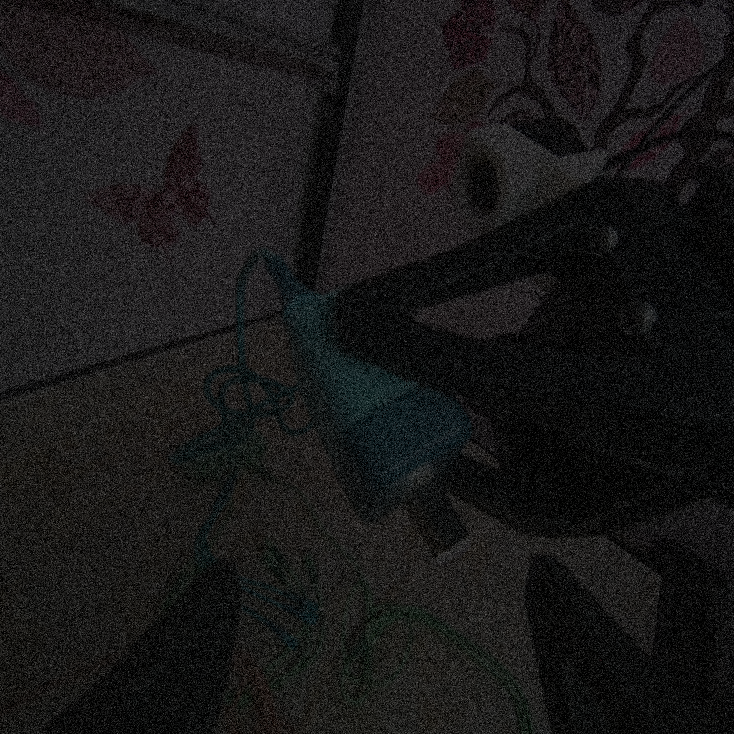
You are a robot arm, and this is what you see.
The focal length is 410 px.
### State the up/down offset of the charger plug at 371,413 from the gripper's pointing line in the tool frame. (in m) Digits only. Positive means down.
-0.039

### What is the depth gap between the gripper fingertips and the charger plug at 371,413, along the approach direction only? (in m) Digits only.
0.009

